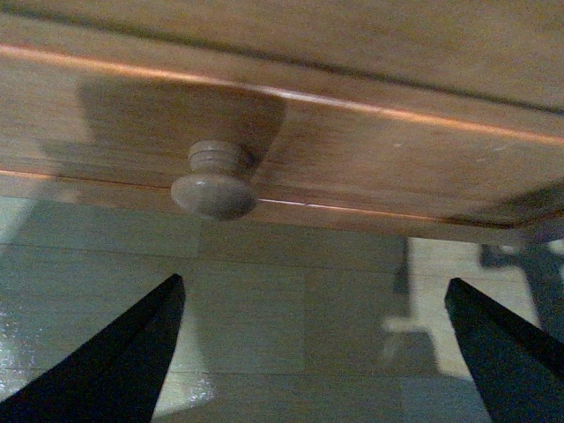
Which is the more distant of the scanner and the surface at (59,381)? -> This photo doesn't show any scanner.
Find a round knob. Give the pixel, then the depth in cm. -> (215,181), 8.7 cm
